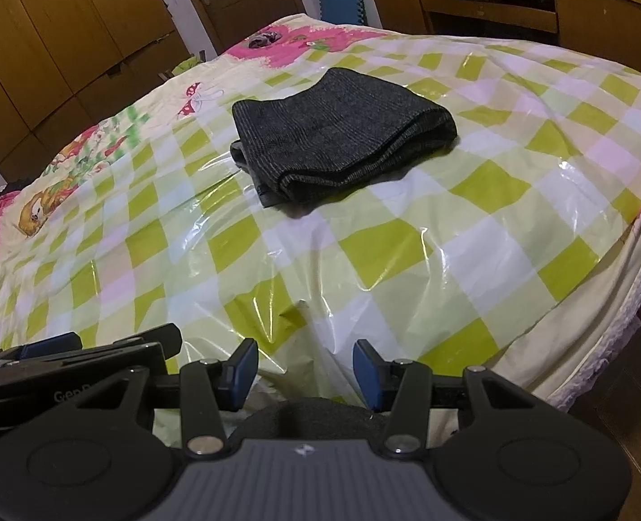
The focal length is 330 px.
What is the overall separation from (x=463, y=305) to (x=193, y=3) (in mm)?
2869

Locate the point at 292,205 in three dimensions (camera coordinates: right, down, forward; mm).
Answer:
(-26, -52, 315)

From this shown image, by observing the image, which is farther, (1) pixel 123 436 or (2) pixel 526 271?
(2) pixel 526 271

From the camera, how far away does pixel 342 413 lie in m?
0.164

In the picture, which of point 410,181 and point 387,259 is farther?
point 410,181

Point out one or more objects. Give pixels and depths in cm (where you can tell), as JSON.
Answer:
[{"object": "bed", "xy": [587, 325], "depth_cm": 17.2}, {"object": "wardrobe", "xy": [38, 42]}]

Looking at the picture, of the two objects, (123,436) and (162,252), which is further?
(162,252)

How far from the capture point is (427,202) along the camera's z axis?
0.261m

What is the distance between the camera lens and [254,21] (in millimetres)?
2200

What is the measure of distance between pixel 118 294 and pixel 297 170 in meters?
0.245

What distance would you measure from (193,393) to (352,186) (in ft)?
0.875

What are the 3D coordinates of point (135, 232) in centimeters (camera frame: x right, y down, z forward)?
(-24.7, -3.9, 40.0)

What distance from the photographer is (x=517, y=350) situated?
7.22 inches

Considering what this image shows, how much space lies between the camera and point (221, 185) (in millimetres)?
400

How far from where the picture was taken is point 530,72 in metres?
0.351

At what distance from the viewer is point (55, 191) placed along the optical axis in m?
0.683

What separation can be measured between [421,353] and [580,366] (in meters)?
0.122

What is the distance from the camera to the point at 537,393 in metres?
0.175
